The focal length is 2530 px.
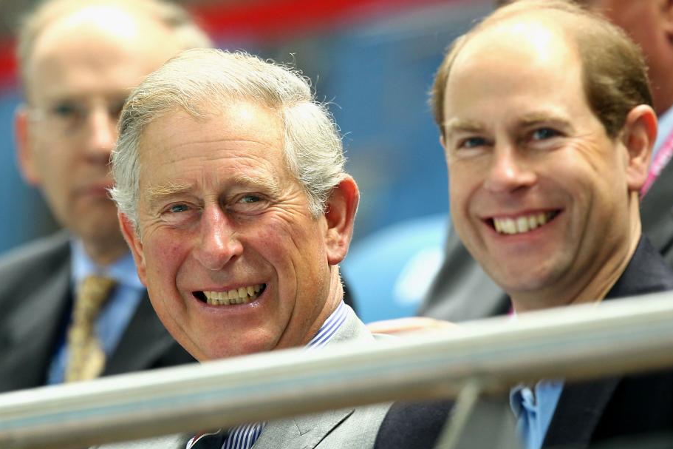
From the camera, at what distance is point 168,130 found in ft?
14.8

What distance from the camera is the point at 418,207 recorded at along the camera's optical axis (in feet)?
47.3

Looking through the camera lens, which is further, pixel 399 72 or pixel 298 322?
pixel 399 72

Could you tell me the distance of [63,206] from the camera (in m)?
7.60

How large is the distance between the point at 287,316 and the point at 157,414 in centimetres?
167

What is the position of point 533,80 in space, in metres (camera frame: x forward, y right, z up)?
(4.94, 0.38, 0.28)

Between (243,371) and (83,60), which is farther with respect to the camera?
(83,60)

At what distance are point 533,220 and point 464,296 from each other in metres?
1.50

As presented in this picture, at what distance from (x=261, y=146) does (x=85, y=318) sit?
9.36ft

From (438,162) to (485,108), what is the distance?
9.11m

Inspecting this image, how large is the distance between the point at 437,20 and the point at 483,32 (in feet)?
31.4

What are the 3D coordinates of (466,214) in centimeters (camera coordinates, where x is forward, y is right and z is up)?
(526, 27, 2)

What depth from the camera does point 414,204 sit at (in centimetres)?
1440

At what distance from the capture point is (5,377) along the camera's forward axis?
7136 millimetres

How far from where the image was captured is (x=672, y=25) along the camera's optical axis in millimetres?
6048

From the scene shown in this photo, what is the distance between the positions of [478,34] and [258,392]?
2.46 metres

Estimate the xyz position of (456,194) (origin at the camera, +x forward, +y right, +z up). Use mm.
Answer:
(5282, 251, 63)

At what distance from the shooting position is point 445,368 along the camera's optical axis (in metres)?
2.75

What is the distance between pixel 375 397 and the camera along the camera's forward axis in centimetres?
281

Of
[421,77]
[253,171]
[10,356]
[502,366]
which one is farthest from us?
[421,77]

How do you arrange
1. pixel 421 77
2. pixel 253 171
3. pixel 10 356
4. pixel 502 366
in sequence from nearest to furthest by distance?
pixel 502 366 < pixel 253 171 < pixel 10 356 < pixel 421 77

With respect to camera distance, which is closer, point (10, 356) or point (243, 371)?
point (243, 371)

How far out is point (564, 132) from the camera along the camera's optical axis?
493cm
